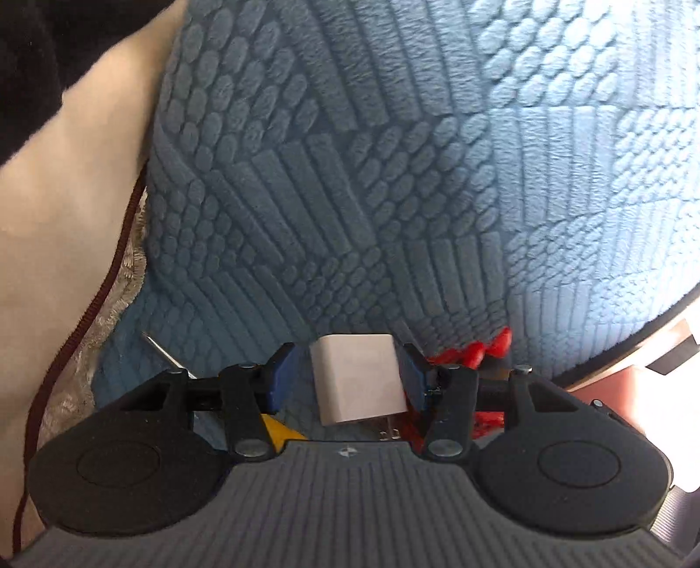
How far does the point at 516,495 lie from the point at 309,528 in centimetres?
3.6

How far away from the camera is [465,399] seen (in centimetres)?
8.0

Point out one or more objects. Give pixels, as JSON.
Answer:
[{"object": "blue quilted fabric cover", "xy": [394, 184]}, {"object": "white boxy plastic charger", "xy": [358, 379]}, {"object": "thin metal shaft", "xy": [169, 356]}]

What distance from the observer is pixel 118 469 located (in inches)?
1.76

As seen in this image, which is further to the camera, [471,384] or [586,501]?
[471,384]

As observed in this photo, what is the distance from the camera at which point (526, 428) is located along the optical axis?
0.061 m

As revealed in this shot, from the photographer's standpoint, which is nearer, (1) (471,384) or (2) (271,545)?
(2) (271,545)

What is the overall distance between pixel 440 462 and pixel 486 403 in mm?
39

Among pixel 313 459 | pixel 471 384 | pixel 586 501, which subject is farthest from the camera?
pixel 471 384

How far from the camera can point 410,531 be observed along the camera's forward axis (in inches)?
1.57

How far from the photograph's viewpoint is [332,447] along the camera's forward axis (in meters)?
0.062

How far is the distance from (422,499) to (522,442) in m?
0.026

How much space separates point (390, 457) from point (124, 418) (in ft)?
0.206

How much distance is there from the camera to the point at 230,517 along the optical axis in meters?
0.041

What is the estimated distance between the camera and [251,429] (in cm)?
6.7

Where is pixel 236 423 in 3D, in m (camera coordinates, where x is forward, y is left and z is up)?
(0.069, 0.027, -0.034)

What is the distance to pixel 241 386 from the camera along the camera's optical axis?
0.288 feet

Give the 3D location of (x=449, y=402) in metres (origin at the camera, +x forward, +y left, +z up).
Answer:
(0.080, -0.026, -0.033)
